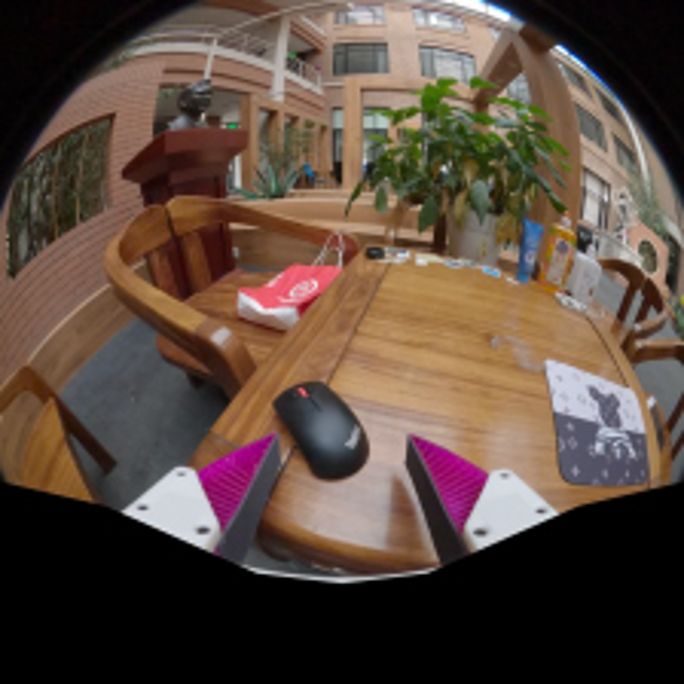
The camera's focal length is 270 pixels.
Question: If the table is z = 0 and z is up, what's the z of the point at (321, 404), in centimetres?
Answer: 2.6 cm

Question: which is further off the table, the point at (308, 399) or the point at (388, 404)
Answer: the point at (308, 399)

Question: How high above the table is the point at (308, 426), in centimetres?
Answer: 2.4 cm

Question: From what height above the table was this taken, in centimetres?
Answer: 20.5 cm

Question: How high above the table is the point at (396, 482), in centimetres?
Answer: 0.0 cm

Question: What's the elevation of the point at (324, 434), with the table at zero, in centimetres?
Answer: 2.5 cm

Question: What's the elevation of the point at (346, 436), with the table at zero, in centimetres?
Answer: 2.3 cm

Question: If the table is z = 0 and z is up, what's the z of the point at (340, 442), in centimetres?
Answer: 2.3 cm

